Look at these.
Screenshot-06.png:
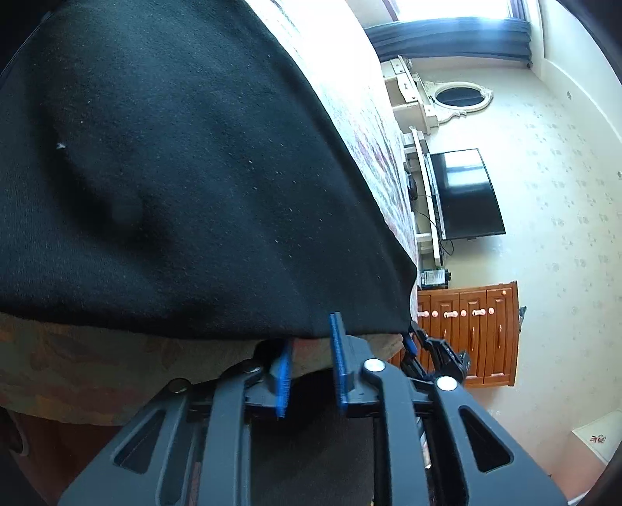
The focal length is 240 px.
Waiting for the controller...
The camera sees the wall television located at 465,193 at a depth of 153cm.
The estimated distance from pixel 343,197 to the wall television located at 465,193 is 187cm.
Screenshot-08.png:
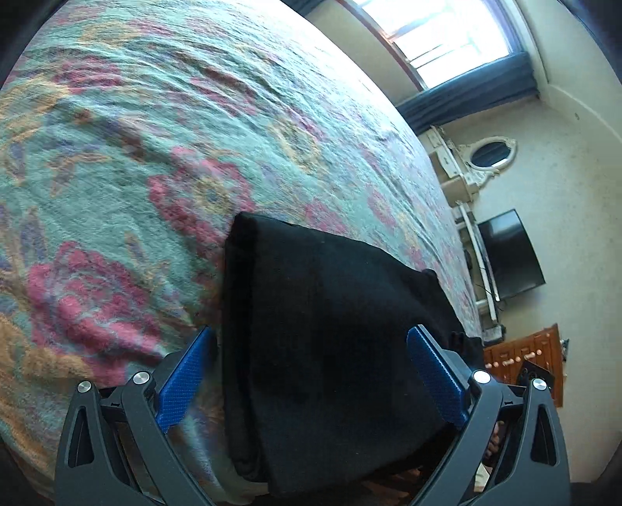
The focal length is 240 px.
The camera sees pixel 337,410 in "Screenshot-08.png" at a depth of 12cm.
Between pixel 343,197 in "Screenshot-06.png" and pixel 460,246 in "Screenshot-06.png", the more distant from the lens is pixel 460,246 in "Screenshot-06.png".
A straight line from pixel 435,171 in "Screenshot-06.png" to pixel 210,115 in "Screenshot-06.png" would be 210cm long.
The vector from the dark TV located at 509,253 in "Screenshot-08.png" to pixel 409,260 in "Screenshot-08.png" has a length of 209cm.
